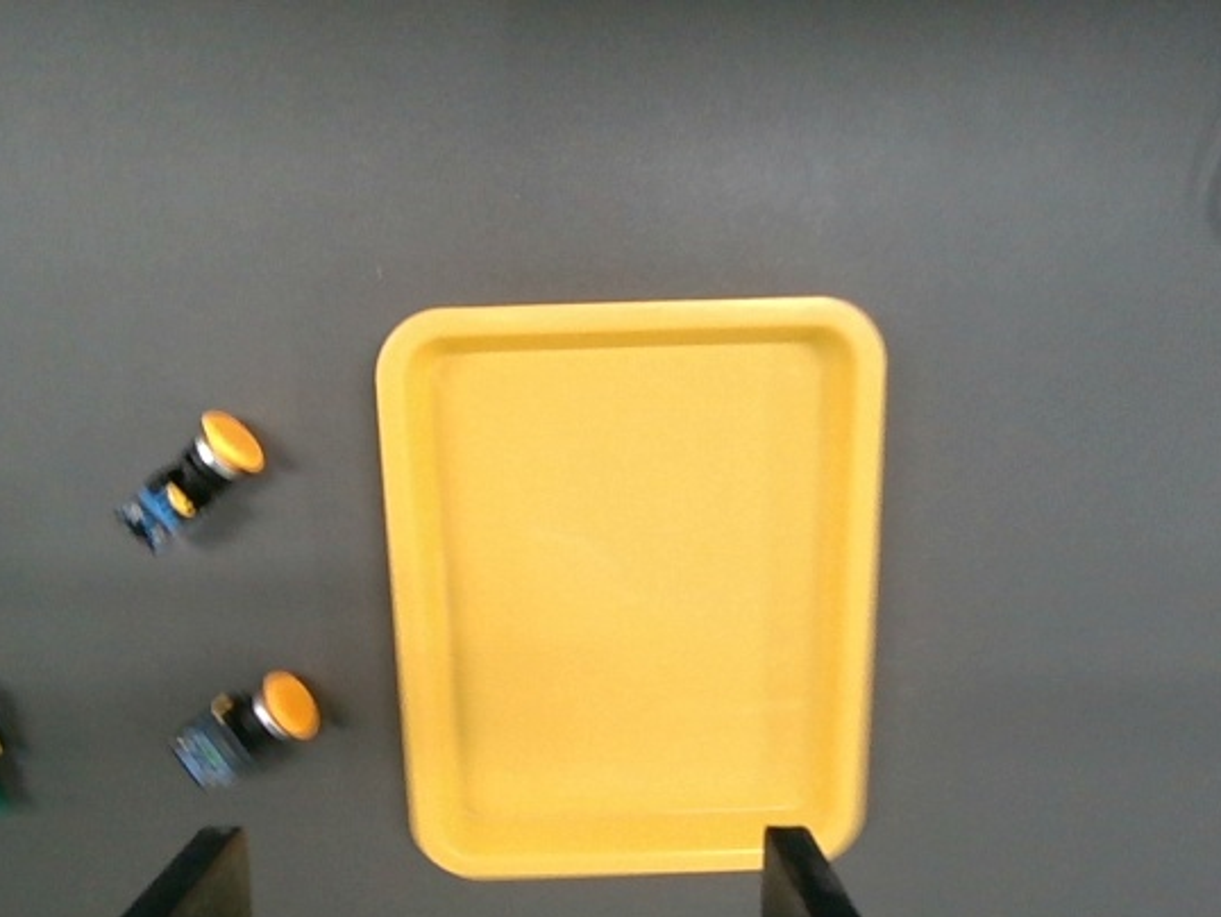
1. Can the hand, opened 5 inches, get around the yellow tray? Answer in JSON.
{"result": false}
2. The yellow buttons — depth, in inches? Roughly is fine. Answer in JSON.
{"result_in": 19}
